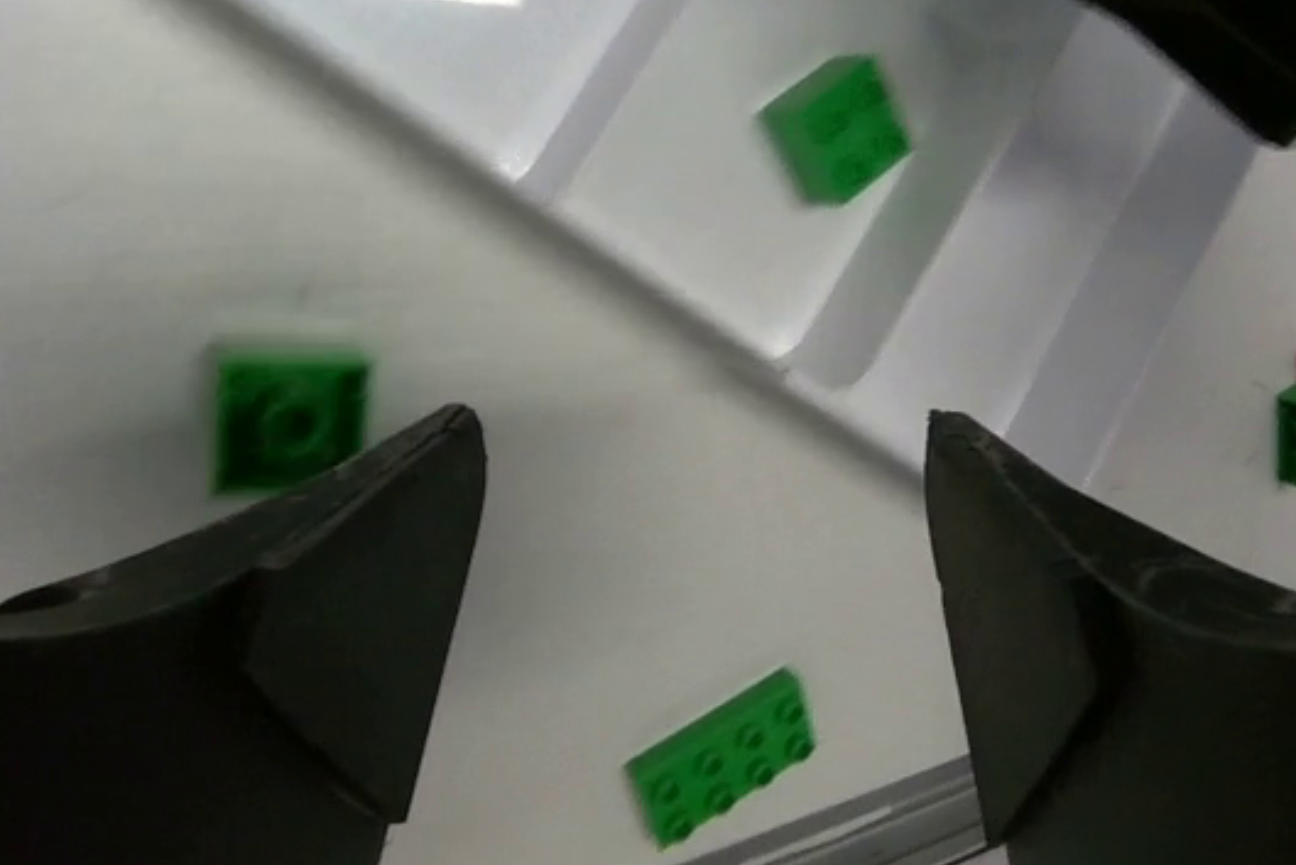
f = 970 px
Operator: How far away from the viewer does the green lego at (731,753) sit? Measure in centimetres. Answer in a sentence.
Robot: Along the camera's viewing axis, the green lego at (731,753) is 31.7 centimetres out.
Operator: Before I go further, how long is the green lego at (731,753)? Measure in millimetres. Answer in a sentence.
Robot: Taking its longest dimension, the green lego at (731,753) measures about 63 millimetres.
